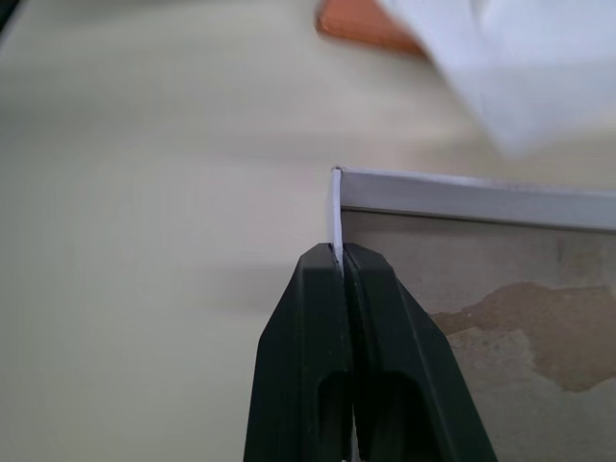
### Say how far pixel (x=438, y=315) is from pixel (x=544, y=414). I need it in centimetres.
roughly 3.5 centimetres

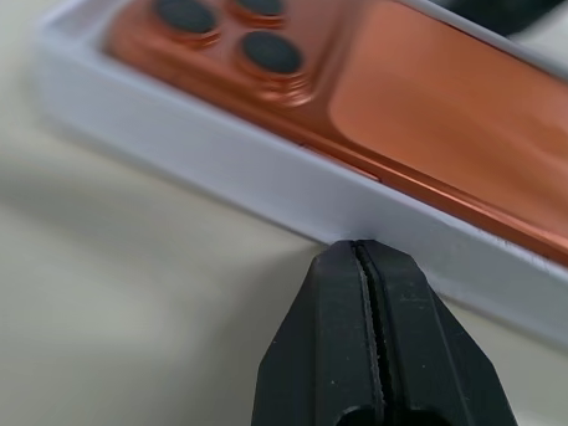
### Say how far pixel (x=132, y=184) is from pixel (x=188, y=208). I need it in centimetres.
roughly 1.2 centimetres

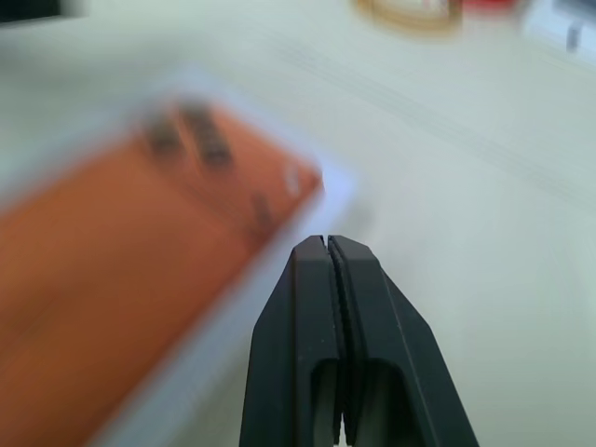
### Say how far pixel (x=348, y=274) is from pixel (x=270, y=307). I need it in centimetres.
roughly 1.7 centimetres

